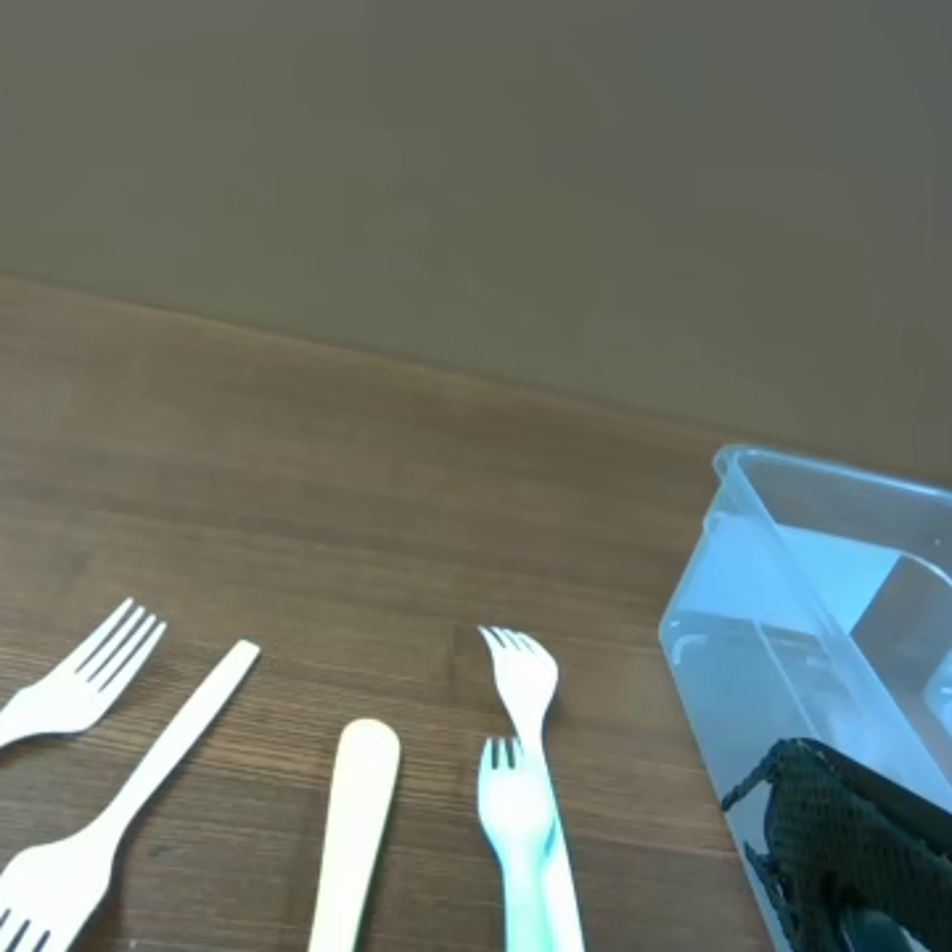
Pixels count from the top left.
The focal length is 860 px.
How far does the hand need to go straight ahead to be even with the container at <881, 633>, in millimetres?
269 millimetres
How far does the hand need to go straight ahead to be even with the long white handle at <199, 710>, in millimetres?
173 millimetres
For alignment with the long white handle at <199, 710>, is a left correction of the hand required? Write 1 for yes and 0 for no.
1
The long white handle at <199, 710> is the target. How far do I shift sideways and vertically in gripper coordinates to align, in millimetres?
60 millimetres left; 141 millimetres down
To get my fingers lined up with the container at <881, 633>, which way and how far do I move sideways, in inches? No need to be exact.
10 inches right
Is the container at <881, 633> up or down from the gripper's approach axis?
down
